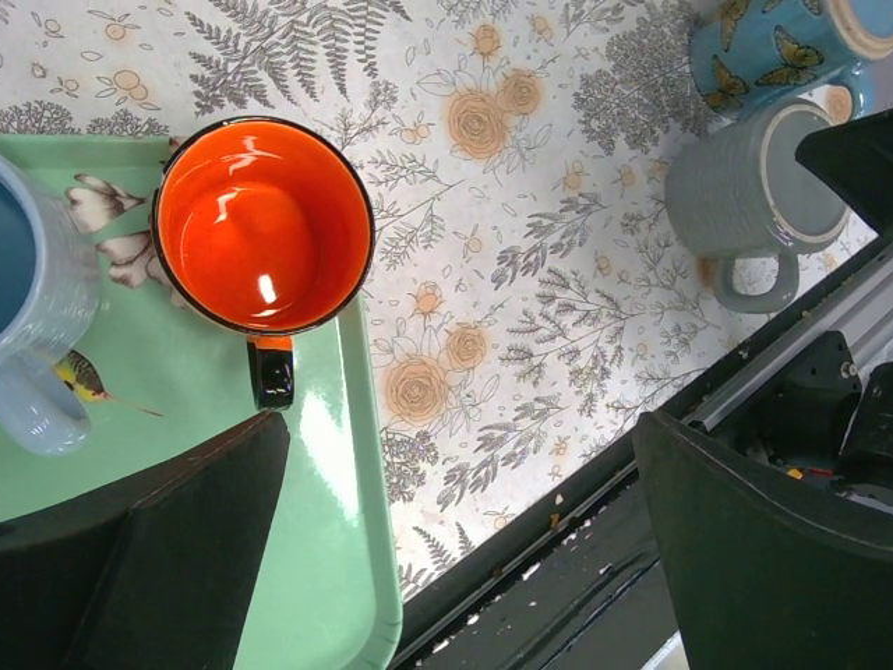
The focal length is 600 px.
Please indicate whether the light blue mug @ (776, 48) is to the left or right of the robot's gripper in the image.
right
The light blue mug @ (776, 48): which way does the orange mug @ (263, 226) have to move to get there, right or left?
right
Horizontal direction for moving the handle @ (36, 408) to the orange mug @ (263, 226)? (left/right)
right
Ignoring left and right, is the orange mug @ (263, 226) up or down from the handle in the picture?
up
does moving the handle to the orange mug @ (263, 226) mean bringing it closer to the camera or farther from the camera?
farther
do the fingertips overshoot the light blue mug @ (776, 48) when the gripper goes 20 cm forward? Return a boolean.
false
